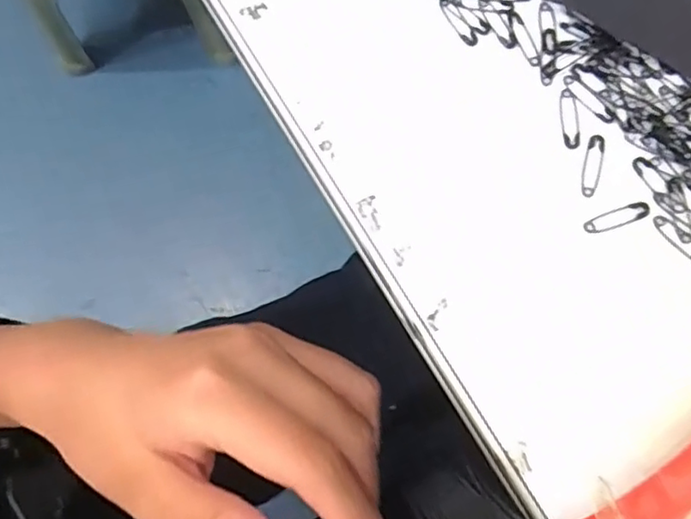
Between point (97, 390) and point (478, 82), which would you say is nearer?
point (478, 82)

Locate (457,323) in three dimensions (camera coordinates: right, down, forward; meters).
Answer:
(0.029, 0.017, 0.159)

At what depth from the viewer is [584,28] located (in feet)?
0.583

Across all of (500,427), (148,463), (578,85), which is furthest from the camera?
(148,463)

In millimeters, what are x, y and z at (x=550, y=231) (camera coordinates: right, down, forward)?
(56, -8, 163)

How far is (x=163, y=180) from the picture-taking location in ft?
4.061

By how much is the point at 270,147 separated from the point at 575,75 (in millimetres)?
1008

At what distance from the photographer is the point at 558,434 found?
0.500 ft

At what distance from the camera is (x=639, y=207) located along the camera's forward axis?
164 millimetres

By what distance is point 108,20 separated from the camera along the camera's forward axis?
1129mm

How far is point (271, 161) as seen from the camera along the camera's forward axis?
1.173 meters

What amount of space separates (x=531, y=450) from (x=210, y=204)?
1176mm

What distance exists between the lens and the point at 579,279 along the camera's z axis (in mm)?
161

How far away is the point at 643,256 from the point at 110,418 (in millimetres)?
174

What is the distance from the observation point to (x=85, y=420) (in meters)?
0.214

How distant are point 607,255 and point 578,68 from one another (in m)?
0.057

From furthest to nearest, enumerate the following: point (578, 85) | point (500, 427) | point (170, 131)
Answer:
point (170, 131), point (578, 85), point (500, 427)

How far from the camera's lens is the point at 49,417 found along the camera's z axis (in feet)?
0.739

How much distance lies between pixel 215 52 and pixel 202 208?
1.325ft

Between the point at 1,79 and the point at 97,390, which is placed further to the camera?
the point at 1,79

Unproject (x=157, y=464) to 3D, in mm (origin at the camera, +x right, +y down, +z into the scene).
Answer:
(-59, 64, 197)

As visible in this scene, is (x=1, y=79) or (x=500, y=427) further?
(x=1, y=79)
